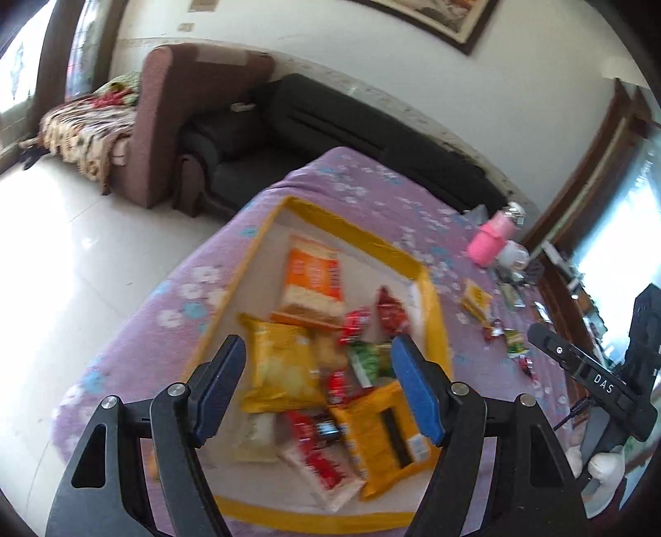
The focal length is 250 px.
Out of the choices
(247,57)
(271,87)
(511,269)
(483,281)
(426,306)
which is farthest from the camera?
(271,87)

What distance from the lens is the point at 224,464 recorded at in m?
0.128

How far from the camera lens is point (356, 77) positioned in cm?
133.2

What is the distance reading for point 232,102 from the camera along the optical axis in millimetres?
1202

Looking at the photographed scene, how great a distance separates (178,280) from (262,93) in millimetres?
1605

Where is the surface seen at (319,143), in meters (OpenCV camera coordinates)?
(0.011, -0.742, 1.354)

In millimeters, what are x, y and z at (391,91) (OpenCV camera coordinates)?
(488, -1191, 1338)

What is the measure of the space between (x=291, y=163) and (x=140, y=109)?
2.893ft

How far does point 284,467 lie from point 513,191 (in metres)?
2.136

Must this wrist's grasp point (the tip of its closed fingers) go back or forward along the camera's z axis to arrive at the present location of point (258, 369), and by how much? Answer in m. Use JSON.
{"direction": "forward", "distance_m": 0.029}

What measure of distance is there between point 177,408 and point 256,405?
98mm

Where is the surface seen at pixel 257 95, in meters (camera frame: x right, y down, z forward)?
(-0.389, -1.131, 1.324)

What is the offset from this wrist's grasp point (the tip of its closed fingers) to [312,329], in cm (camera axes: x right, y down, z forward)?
(-0.5, 1.5, 8.5)

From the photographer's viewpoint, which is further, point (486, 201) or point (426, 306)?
point (486, 201)

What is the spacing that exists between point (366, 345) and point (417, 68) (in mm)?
1795

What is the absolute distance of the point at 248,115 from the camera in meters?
1.243

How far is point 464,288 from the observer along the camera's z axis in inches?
17.05

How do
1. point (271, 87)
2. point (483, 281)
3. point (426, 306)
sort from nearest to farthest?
point (426, 306) < point (483, 281) < point (271, 87)

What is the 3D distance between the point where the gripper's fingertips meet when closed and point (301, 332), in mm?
73

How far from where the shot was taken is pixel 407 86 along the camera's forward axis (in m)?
1.280

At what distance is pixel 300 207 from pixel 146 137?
3.618 ft

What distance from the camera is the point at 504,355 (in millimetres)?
358

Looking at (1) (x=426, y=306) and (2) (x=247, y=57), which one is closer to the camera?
(1) (x=426, y=306)

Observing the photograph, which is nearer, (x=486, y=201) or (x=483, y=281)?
(x=483, y=281)

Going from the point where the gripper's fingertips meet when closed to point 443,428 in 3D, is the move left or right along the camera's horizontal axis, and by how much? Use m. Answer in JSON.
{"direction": "right", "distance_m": 0.038}

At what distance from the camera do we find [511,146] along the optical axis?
127.2 cm

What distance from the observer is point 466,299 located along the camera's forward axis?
389 millimetres
